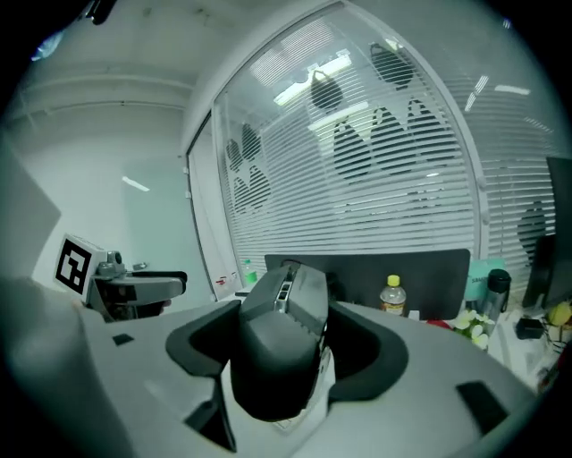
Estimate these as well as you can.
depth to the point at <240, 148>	78 cm
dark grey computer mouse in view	True
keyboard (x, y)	No keyboard in view
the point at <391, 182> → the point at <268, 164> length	57 cm
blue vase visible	False
